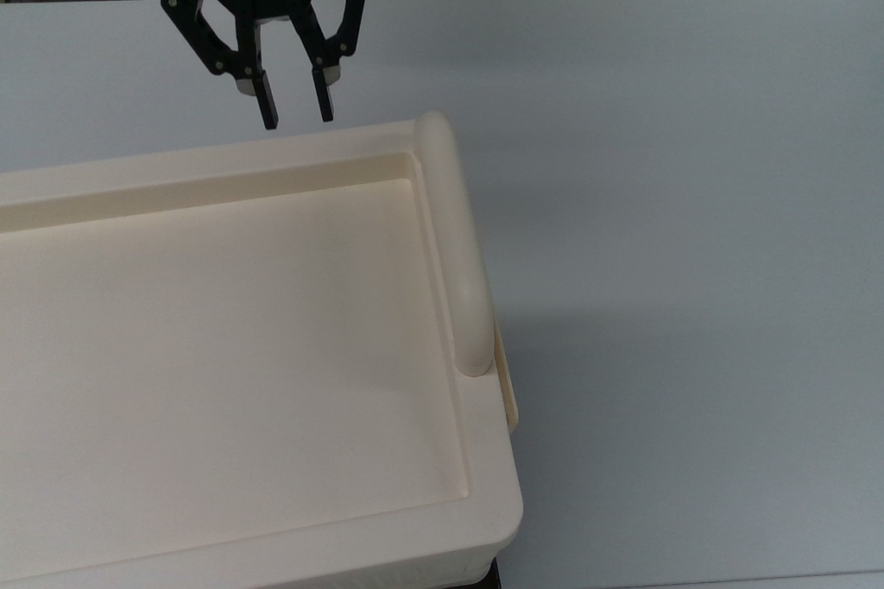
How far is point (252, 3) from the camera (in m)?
0.502
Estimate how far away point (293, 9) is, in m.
0.501
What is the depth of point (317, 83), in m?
0.533
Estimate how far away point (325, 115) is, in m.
0.545
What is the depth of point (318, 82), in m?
0.533
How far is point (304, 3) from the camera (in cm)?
50.3
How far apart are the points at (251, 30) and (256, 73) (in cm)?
3.3
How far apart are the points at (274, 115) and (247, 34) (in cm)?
6.6
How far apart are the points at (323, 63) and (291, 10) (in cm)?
4.0
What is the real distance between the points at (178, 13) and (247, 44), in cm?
4.7
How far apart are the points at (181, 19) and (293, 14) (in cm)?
7.4
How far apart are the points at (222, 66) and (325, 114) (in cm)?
7.5
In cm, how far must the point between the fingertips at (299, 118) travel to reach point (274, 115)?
1.9
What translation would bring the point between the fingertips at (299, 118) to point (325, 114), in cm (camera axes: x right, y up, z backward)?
2.0, 0.1, 1.2
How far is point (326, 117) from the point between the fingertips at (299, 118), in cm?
2.4
